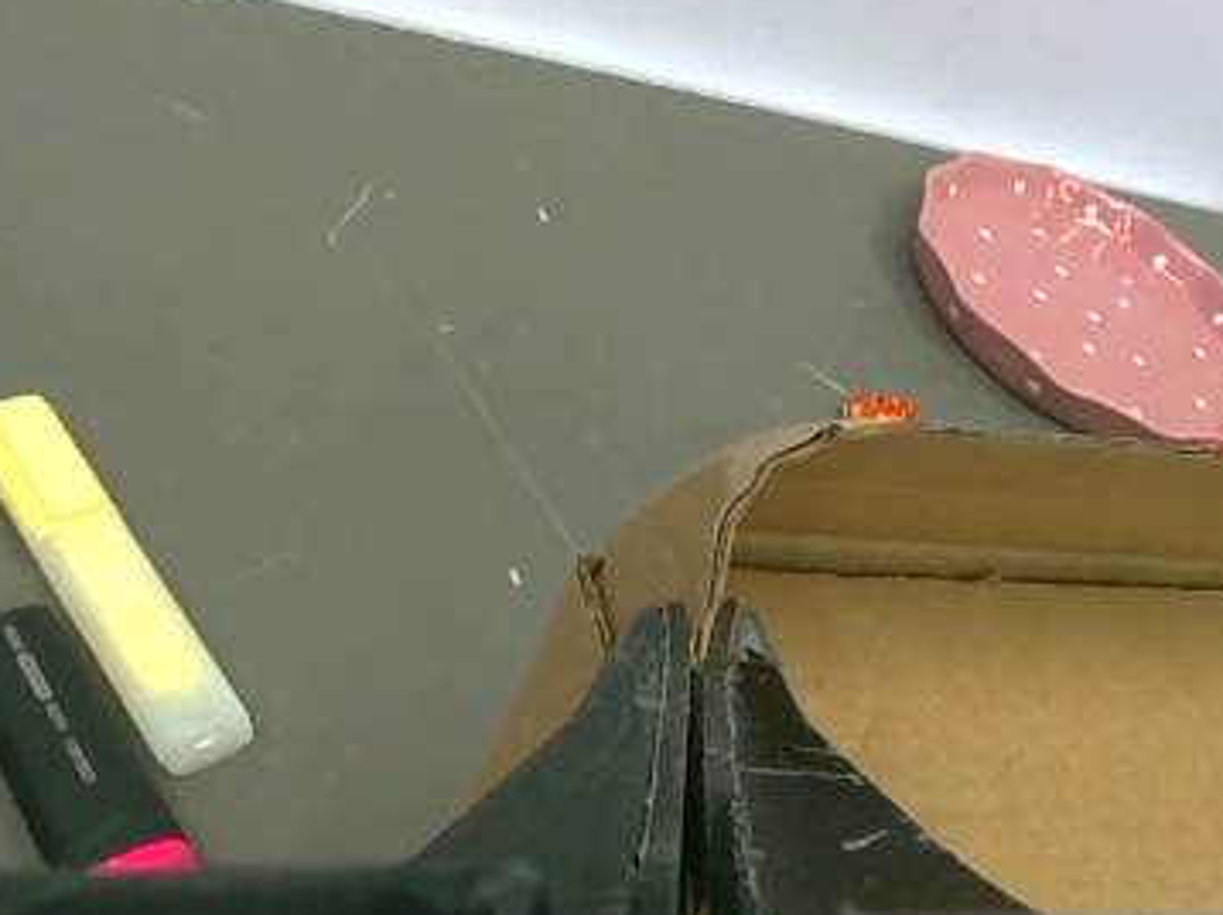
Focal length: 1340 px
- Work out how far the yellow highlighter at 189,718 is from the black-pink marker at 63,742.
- ~1.1 in
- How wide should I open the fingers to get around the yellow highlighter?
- I'd estimate 0.9 in.
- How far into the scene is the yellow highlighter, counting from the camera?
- The yellow highlighter sits about 12.5 in away.
